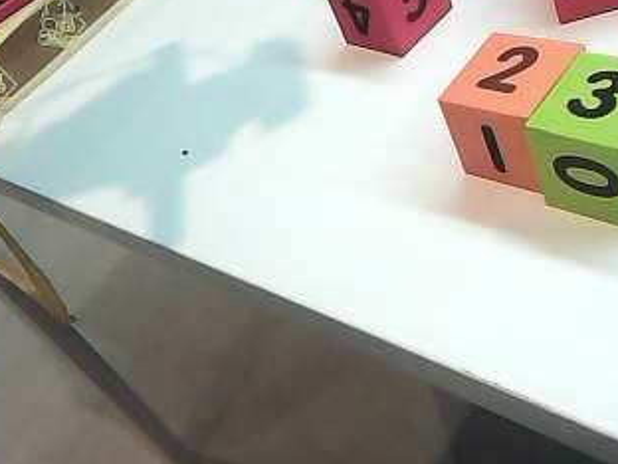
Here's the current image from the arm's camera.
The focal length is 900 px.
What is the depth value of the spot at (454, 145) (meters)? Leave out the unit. 0.463
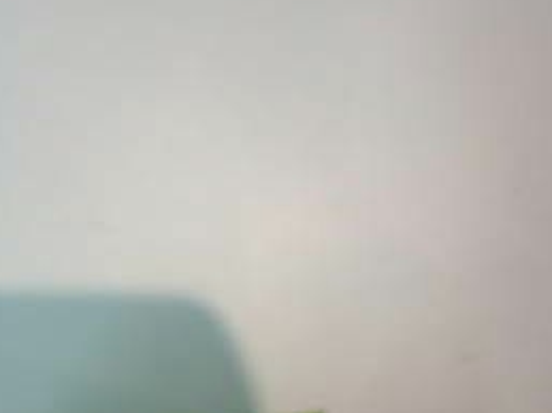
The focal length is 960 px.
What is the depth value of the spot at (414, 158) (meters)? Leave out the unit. 0.169
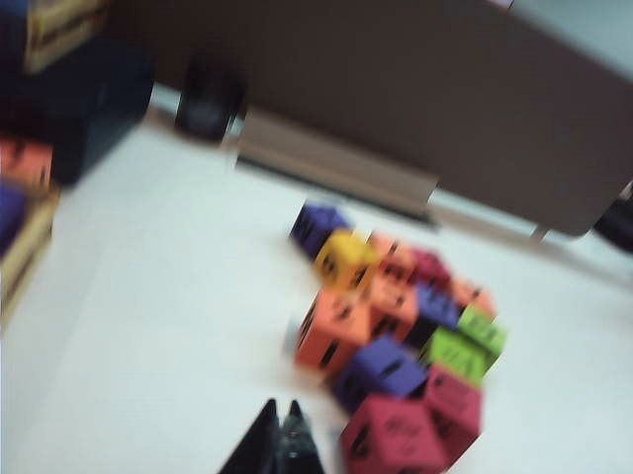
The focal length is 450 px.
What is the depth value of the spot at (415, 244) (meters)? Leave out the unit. 0.704
